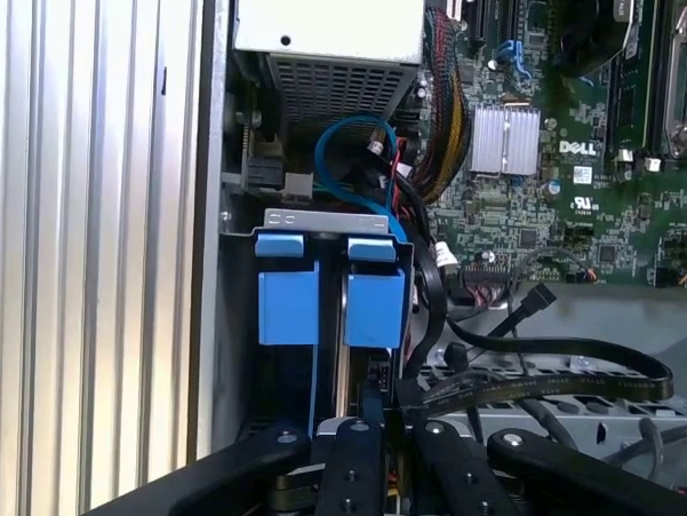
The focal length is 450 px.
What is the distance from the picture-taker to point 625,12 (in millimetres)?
224

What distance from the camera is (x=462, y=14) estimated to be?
0.291 m

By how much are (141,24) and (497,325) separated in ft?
1.037

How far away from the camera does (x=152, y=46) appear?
303 mm

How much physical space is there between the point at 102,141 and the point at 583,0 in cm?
30.9

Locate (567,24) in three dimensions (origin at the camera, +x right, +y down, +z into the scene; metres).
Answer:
(0.135, -0.140, 0.267)

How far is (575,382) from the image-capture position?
0.178 metres

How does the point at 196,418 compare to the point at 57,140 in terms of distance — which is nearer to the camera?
the point at 196,418

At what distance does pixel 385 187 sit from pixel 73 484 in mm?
294

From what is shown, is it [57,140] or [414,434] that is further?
[57,140]

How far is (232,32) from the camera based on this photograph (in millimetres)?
145

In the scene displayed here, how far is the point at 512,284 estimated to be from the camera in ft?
0.984

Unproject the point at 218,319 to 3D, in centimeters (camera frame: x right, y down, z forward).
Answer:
(-4.3, 2.1, 15.7)

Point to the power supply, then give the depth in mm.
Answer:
(328, 25), 147 mm

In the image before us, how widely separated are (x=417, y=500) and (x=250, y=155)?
5.14 inches

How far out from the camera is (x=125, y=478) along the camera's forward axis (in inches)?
12.29

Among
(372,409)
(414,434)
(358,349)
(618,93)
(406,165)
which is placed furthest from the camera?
(618,93)

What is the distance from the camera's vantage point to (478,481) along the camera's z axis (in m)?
0.086
